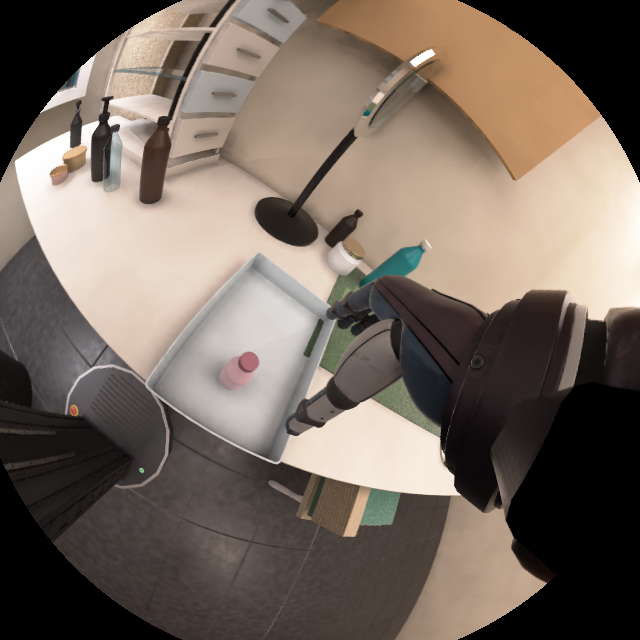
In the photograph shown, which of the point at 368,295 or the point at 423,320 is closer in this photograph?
the point at 423,320

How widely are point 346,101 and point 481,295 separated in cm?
90.5

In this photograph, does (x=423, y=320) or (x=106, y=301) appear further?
(x=106, y=301)

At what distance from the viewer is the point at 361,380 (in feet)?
0.262

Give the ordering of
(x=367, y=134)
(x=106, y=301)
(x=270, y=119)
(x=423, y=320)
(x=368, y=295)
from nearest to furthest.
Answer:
(x=423, y=320)
(x=368, y=295)
(x=106, y=301)
(x=367, y=134)
(x=270, y=119)

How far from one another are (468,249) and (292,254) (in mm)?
642

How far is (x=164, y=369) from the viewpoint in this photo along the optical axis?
277 mm

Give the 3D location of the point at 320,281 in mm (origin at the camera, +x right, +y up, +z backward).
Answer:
(1, 114, -613)

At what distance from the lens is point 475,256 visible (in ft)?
2.048

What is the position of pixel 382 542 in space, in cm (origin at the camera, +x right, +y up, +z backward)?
(51.8, -184.4, -97.3)

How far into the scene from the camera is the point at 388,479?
43.2 cm

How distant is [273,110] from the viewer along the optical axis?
459 millimetres

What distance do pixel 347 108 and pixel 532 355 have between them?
0.778 metres

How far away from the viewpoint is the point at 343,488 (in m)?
0.497

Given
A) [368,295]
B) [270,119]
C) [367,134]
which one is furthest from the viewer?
[270,119]

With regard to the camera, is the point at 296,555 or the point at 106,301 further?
the point at 296,555

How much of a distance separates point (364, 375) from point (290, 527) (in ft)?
4.650

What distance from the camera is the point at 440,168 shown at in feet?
1.536

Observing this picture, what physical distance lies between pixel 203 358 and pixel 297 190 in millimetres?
669

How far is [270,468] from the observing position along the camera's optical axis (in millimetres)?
952

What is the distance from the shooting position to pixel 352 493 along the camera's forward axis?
460mm

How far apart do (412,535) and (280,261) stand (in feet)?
8.358

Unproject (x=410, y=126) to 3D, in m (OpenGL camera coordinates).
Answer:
(0.277, 0.591, -0.403)
